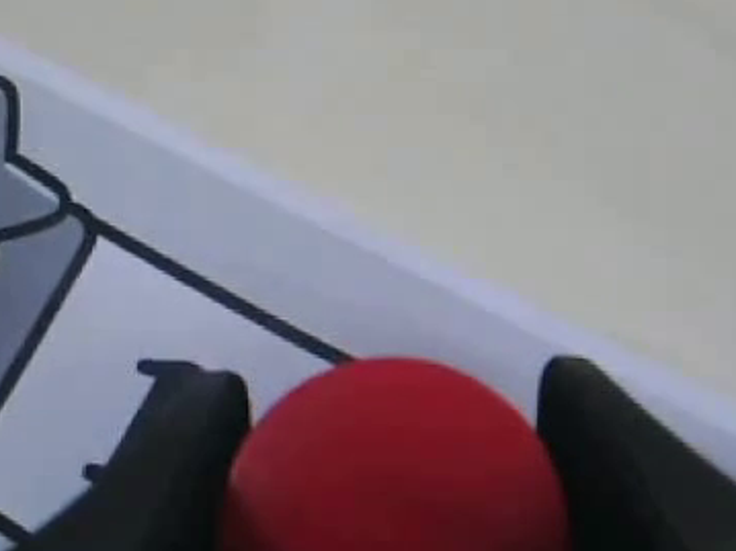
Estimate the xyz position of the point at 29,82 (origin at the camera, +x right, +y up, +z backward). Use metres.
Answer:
(-0.058, 0.033, -0.172)

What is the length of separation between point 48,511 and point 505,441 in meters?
0.087

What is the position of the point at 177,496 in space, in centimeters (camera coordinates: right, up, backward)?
(-1.6, -1.9, -8.8)

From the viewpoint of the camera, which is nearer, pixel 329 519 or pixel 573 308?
pixel 329 519

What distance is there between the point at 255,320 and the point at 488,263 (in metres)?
0.038

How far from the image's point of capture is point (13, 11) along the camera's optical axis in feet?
0.575

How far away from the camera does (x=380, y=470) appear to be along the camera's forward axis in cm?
9.9

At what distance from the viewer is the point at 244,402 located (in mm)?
114

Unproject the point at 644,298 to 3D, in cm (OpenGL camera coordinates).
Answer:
(4.2, -0.3, -15.6)

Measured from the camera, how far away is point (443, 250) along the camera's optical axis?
0.526 ft

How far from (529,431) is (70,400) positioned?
0.086 metres

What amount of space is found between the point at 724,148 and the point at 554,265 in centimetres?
3.3

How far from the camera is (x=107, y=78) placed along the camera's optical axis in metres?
0.171

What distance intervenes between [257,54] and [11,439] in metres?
0.074

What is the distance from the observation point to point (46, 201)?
168 mm

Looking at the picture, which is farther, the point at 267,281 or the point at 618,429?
the point at 267,281

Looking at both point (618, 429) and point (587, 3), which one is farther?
point (587, 3)

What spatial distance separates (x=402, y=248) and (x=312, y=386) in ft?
0.191

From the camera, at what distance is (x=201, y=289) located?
0.535 feet

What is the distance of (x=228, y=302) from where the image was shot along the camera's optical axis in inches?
6.39

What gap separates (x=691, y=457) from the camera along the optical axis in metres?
0.093
